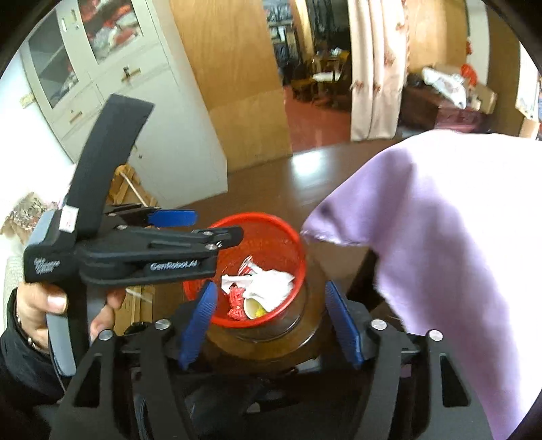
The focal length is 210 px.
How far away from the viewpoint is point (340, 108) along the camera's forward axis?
216.6cm

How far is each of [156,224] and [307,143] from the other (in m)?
1.753

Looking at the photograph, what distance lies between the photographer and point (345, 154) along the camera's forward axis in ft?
4.736

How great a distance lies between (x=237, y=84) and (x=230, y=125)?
0.309 meters

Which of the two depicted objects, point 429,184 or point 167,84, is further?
point 167,84

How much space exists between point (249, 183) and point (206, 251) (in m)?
1.315

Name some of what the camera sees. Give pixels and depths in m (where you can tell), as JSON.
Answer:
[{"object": "red mesh basket", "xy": [271, 227]}, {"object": "white cabinet", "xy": [175, 130], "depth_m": 0.887}, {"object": "red foam net", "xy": [237, 301]}, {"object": "round wooden stool", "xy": [271, 345], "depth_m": 0.420}, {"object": "purple cloth", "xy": [440, 244], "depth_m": 0.120}]

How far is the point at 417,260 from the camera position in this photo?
0.139m

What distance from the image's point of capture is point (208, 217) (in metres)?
1.240

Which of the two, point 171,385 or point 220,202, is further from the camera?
point 220,202

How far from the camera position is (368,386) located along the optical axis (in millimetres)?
45

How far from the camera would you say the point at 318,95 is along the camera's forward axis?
8.298 ft

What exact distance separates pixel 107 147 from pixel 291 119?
94.51 inches

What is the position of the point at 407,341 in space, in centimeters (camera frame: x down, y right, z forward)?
(4.7, 5.7, 6.5)

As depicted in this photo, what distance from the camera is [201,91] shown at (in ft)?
3.511

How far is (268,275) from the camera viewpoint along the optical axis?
0.405 m

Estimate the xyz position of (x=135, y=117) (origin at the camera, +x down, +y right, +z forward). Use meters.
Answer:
(-0.056, -0.068, 0.075)
